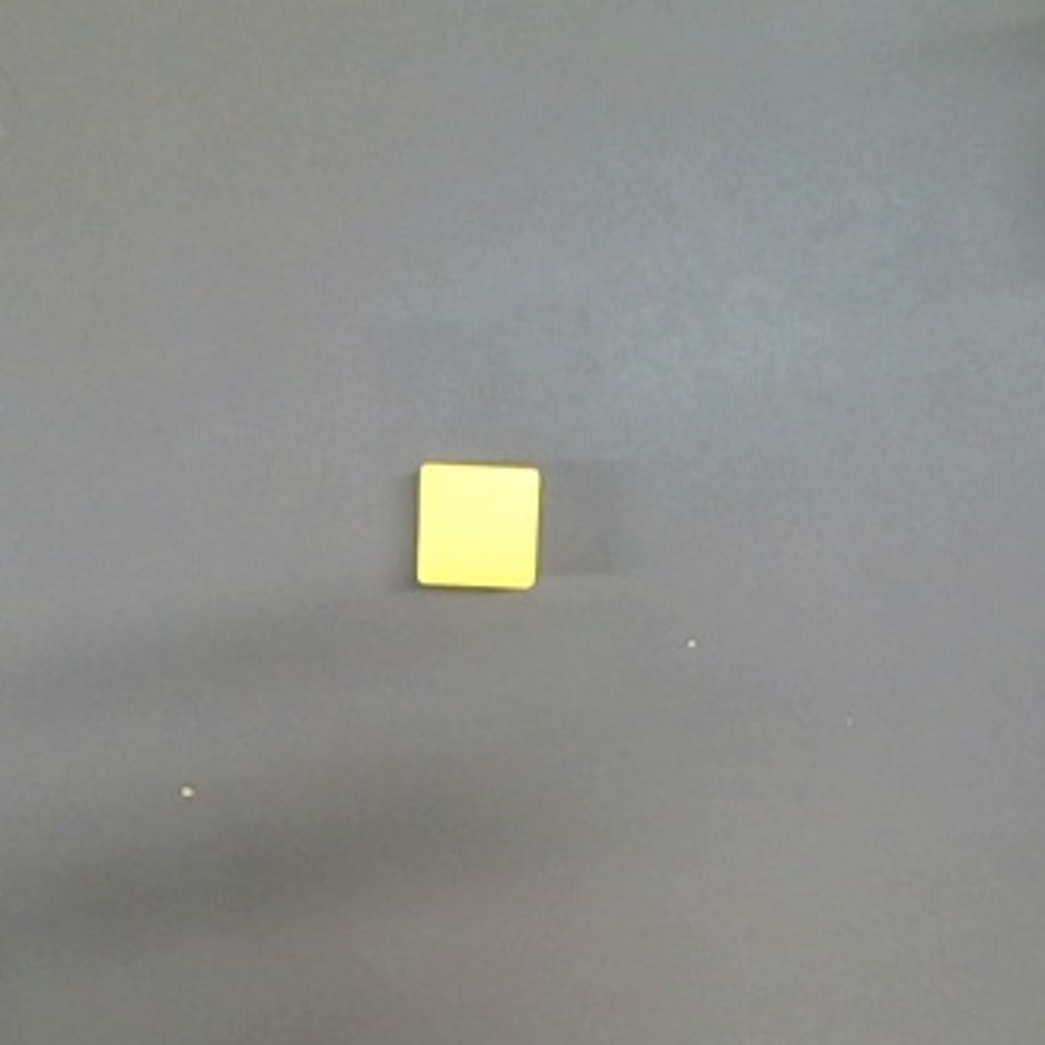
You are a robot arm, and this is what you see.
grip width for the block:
2 inches.
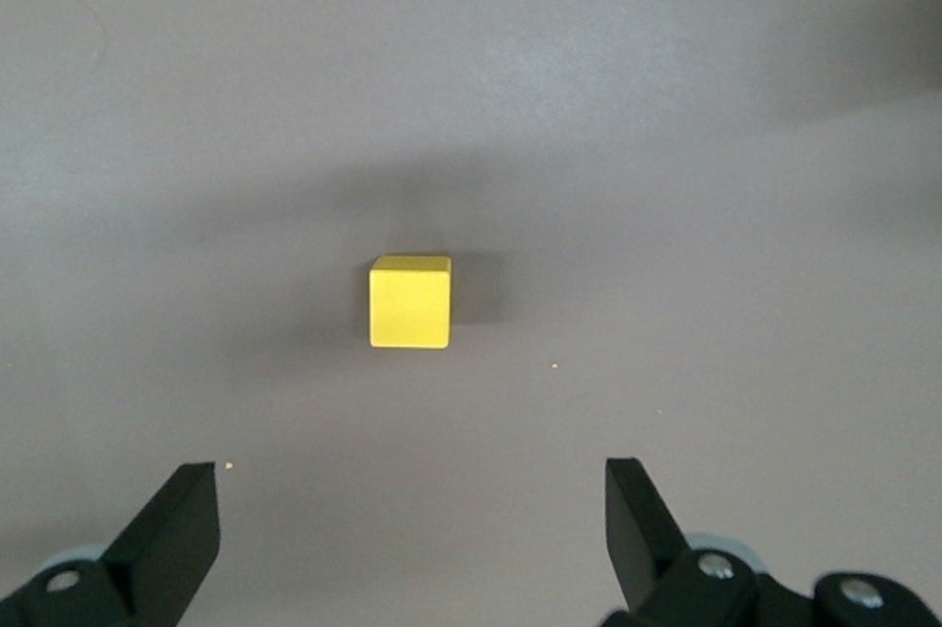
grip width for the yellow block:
2 inches.
